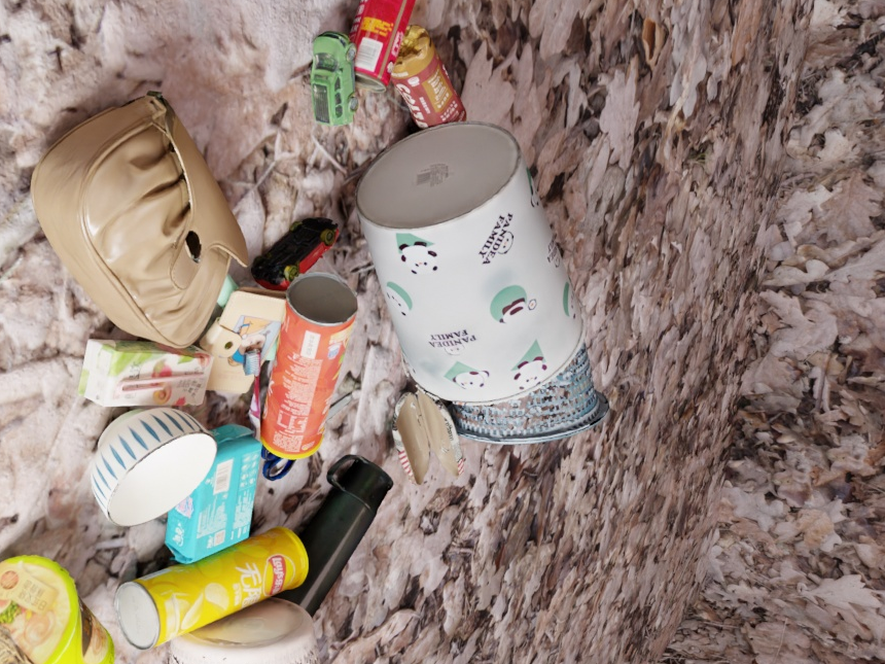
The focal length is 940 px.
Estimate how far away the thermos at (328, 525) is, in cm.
115.3
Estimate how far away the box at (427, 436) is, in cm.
127.8
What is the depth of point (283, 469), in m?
1.106
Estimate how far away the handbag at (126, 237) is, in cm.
76.8
